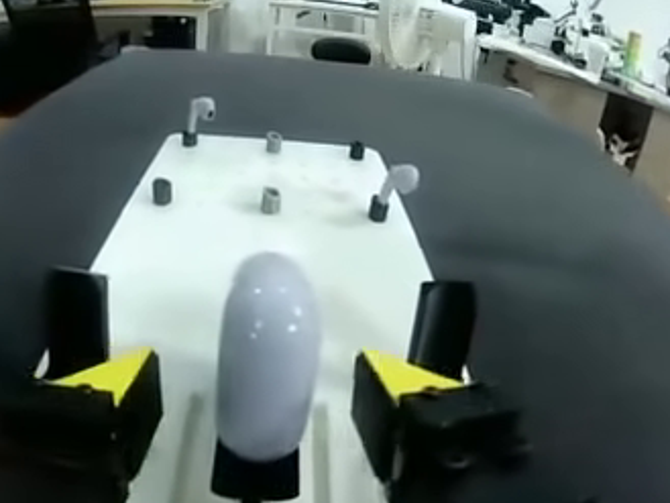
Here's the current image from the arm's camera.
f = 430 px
camera distance difference the flat white board at pixel (x=198, y=206) vs the small black stand at pixel (x=255, y=473):
13.1 centimeters
point (x=239, y=141) depth estimate:
30.4 centimeters
point (x=343, y=259) camera distance:
20.6 centimeters
distance camera to point (x=510, y=37):
155.9 centimeters
